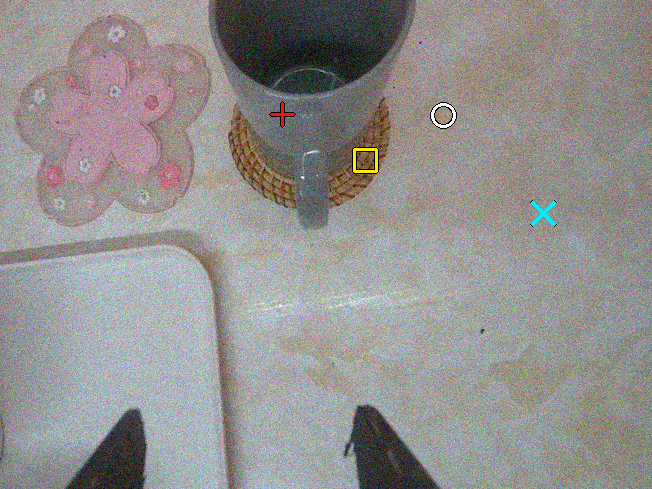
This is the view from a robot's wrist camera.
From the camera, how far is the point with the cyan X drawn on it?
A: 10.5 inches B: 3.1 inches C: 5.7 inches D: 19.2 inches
A
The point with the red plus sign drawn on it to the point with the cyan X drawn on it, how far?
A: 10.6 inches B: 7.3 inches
B
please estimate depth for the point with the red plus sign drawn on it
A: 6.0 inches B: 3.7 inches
A
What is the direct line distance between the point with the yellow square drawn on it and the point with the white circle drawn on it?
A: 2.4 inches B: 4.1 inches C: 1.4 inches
A
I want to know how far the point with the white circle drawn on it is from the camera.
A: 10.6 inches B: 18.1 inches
A
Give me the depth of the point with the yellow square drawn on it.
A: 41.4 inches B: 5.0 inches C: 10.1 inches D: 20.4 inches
C
